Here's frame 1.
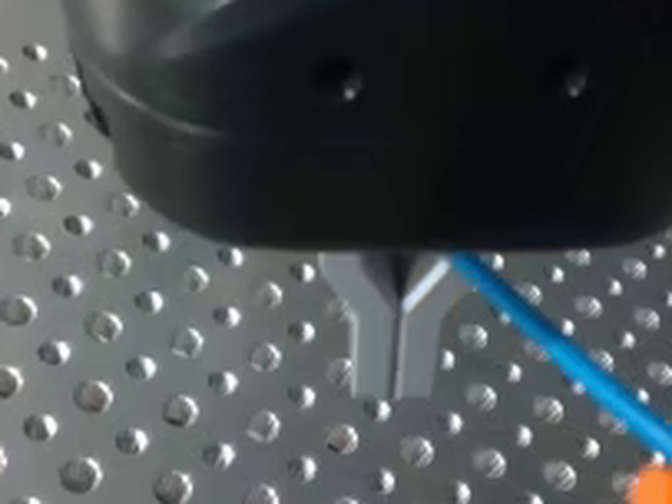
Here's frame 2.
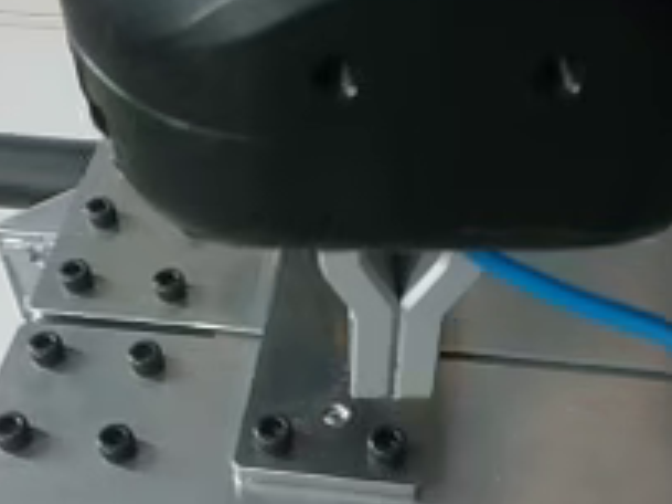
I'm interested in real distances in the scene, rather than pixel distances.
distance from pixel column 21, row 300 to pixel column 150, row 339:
10.2cm
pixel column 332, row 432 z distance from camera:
26.7cm
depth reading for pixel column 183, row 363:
29.1cm
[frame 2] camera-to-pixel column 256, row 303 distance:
30.6cm
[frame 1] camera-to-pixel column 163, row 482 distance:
21.9cm
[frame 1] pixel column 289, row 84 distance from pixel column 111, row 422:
16.0cm
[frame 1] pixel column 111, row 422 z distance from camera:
22.3cm
